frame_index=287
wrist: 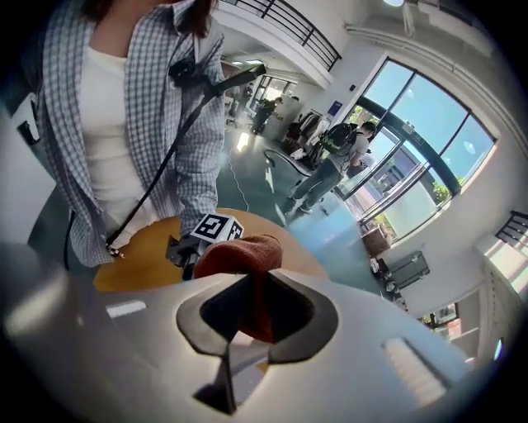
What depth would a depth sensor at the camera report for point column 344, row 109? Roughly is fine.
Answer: 2.4 metres
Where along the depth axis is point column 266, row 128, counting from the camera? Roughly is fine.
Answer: 3.8 metres
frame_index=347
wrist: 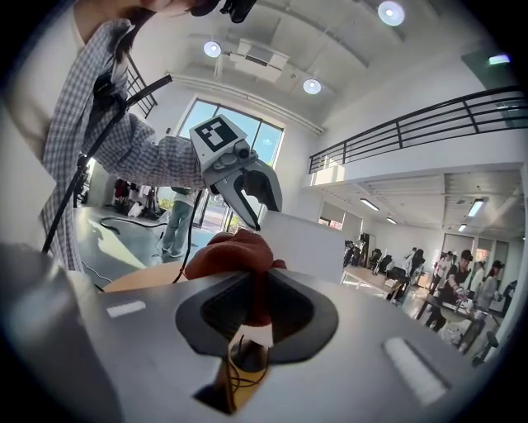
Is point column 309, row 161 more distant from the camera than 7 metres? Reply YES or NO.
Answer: NO
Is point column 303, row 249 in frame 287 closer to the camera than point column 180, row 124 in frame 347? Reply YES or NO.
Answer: YES
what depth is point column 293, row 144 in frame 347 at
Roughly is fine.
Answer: 4.0 metres
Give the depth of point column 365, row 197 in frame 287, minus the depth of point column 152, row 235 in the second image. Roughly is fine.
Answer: 0.9 metres
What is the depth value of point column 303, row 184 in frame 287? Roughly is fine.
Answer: 1.9 metres
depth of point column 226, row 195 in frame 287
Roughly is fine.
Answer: 1.6 metres
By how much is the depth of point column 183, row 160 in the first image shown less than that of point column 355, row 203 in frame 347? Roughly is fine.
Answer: 3.7 metres
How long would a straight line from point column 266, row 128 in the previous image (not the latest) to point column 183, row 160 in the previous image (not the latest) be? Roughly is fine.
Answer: 4.4 metres
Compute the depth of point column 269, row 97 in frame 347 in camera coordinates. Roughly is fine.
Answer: 3.4 metres
